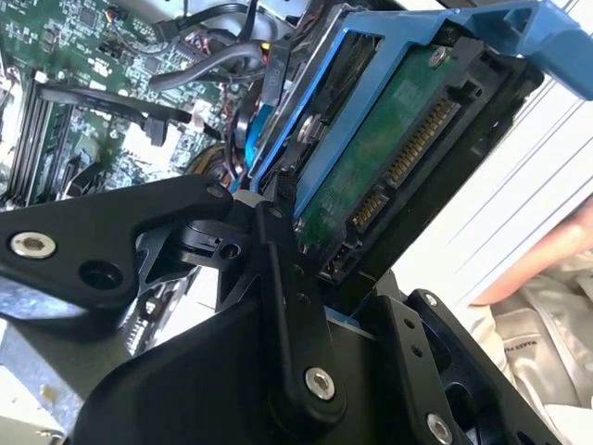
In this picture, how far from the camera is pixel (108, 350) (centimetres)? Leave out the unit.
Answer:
6.4
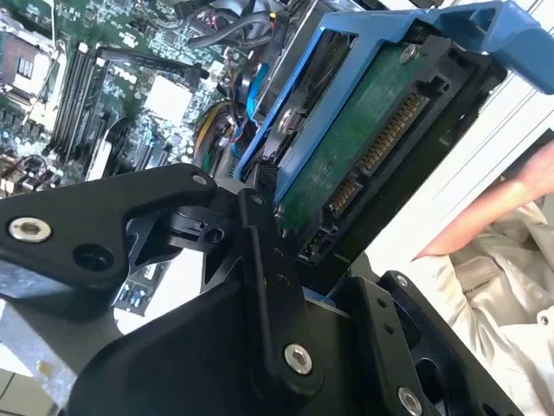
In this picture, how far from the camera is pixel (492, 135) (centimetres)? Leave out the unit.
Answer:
45.7
